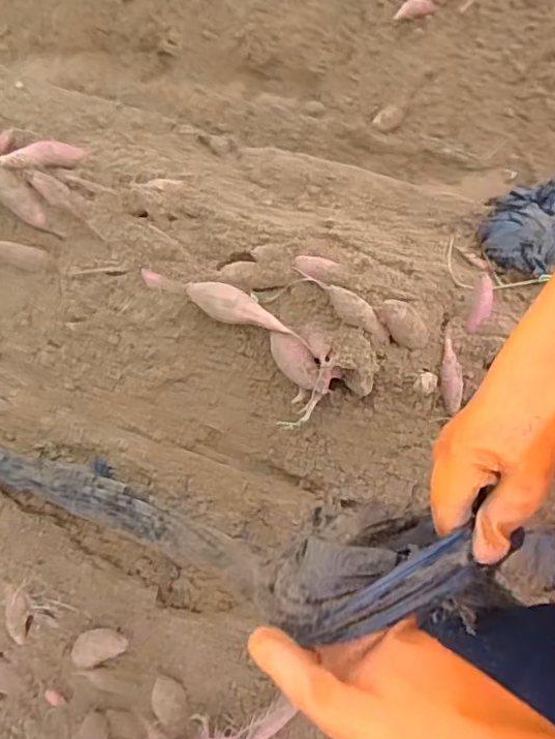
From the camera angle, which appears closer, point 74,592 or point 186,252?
point 74,592

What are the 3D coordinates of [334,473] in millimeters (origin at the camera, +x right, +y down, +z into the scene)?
(119, 217, 1235)

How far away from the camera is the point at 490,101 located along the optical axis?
1468mm

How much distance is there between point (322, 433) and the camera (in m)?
1.24

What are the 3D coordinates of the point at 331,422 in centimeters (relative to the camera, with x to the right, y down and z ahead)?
(11.3, 11.0, 123.4)

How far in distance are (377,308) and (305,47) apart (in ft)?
2.83

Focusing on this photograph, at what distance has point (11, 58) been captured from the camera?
5.632ft

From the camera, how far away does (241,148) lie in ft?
5.07

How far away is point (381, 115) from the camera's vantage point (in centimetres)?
150.6

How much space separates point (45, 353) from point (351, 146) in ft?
3.02

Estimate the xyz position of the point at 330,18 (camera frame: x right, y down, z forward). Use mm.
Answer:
(140, -923, 1562)

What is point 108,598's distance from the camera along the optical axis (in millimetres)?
1142

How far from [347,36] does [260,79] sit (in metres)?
0.25

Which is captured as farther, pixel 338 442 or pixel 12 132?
pixel 12 132

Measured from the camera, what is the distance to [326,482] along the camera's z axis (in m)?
1.25

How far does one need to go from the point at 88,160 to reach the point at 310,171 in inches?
20.75

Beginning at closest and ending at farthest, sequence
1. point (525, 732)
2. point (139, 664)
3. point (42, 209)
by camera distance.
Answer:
point (525, 732) < point (139, 664) < point (42, 209)

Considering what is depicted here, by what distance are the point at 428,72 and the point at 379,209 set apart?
40.8 centimetres

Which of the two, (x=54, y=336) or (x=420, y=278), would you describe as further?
(x=54, y=336)

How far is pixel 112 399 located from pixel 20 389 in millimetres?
212

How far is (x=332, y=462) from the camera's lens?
1.23m

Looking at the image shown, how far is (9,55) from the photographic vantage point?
5.627ft

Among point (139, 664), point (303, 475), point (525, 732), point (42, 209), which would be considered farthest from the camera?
point (42, 209)
